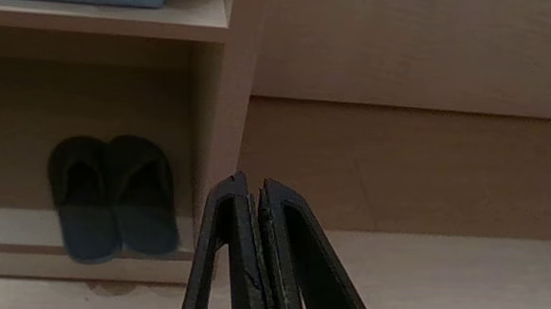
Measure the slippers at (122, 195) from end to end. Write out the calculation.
Actual size ≈ 17.9 cm
Opposite edges: (53, 203), (172, 191)
Size in pixels = √((172 − 53)² + (203 − 191)²) = 120 px
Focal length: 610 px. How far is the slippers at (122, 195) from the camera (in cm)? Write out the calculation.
Distance from the camera = focal length × actual size / size in pixels = 610 × 17.9 / 120 = 91.0 cm
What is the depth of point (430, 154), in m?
1.249
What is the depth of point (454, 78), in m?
1.308
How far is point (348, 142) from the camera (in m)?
1.248
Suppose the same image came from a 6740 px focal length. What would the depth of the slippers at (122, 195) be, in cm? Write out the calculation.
Distance from the camera = focal length × actual size / size in pixels = 6740 × 17.9 / 120 = 1005.4 cm
